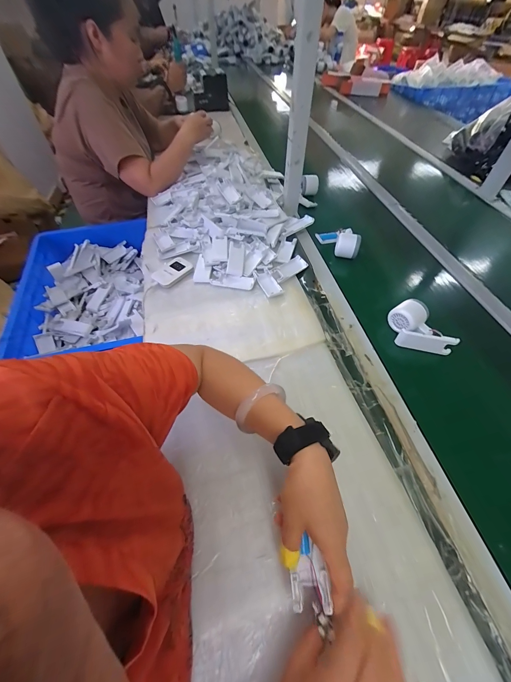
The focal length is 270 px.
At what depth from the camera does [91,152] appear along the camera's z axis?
82.8 centimetres

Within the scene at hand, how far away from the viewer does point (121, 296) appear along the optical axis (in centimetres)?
82.6

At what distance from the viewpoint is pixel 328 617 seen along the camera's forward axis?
0.856 ft

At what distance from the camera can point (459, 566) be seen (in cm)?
33.9

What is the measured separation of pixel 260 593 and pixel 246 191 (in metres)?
0.898

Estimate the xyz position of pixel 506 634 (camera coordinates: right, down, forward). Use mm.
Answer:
(277, 324, 303)

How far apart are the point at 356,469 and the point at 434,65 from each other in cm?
267.7

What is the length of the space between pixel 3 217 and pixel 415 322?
8.599 feet

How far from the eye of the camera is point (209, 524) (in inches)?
14.60

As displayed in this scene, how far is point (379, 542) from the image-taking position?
0.351 metres

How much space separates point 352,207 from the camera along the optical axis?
0.792 m

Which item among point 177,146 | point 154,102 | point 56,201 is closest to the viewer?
point 177,146

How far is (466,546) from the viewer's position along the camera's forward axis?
13.93 inches

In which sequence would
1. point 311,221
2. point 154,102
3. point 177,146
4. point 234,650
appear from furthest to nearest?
point 154,102
point 177,146
point 311,221
point 234,650

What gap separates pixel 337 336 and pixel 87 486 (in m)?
0.471

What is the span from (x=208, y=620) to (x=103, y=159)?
112.6 centimetres

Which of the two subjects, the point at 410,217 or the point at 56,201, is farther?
the point at 56,201

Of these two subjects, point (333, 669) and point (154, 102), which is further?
point (154, 102)

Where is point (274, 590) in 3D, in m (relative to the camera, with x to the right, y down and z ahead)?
(0.022, 0.292, 0.322)

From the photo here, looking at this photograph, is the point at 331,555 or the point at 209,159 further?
the point at 209,159

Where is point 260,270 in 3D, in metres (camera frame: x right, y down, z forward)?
(0.013, -0.170, 0.664)

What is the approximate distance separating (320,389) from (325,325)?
14.8cm

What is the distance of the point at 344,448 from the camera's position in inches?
16.75
